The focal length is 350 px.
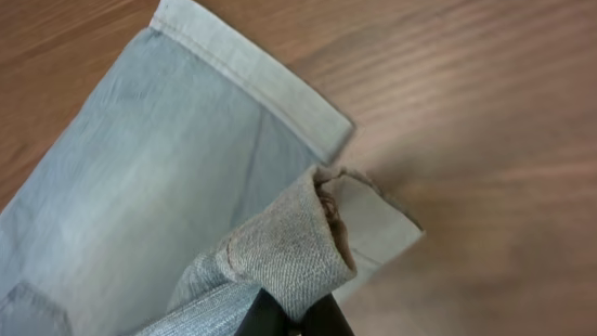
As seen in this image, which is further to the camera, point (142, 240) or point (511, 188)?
point (142, 240)

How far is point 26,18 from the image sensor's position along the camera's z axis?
0.356m

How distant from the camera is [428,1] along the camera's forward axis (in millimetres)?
251

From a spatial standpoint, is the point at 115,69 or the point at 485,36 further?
the point at 115,69

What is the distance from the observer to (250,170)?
0.280 metres

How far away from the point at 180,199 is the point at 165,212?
0.019 m

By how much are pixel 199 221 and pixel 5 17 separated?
12.42 inches

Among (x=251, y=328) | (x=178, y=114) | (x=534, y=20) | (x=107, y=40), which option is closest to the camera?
(x=251, y=328)

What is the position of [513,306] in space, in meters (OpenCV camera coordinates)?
(0.146, 0.094, 0.239)

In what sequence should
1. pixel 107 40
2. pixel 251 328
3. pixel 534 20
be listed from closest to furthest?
pixel 251 328, pixel 534 20, pixel 107 40

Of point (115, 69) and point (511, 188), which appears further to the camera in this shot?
point (115, 69)

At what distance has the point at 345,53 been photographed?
26.8 cm

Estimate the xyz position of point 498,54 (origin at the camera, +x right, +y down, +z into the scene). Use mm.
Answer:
(137, -77, 239)

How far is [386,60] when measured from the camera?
25.9 centimetres

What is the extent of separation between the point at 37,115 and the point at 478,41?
40.9 centimetres

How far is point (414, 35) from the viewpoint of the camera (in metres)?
0.254

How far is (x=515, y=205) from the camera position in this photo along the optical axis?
0.238 m

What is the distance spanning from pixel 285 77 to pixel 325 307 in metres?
0.229

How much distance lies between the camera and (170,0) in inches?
11.90

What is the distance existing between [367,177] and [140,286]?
220 mm

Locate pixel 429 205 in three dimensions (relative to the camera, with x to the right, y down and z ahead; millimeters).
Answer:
(94, 27, 253)

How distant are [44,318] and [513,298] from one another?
1.359ft

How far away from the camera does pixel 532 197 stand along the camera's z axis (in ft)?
0.772
